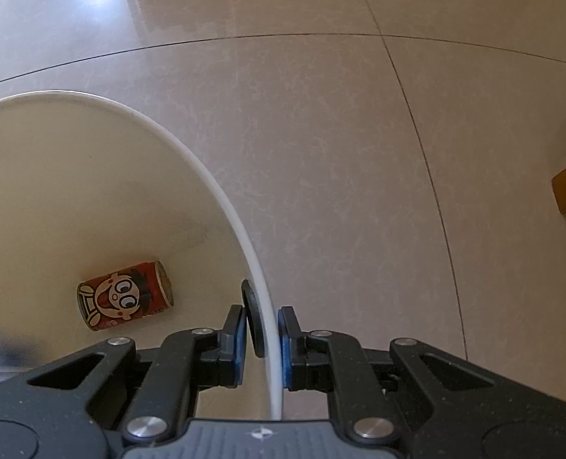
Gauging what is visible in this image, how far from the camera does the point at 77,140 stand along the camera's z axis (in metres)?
0.158

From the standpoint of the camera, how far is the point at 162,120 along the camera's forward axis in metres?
0.464

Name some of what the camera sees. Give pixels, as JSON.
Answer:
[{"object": "red can", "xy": [124, 296]}]

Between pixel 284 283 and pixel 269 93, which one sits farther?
pixel 269 93

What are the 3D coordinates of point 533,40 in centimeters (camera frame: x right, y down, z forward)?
(52.6, -39.0, 59.5)

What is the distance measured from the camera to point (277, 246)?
1.395 feet

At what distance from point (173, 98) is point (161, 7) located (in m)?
0.207

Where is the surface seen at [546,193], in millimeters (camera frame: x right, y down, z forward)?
(405, -55, 482)

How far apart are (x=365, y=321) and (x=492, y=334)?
176 millimetres

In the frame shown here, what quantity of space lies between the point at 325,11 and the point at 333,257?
40.7 cm

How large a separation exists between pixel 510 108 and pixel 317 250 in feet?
1.356

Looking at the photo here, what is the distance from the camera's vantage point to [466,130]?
499 millimetres

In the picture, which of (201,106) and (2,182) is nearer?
(2,182)

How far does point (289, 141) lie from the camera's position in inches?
18.38

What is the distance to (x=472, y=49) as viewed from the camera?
0.557 metres

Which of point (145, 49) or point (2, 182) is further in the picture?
point (145, 49)

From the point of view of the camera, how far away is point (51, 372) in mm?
67

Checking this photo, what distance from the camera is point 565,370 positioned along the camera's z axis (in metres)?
0.403
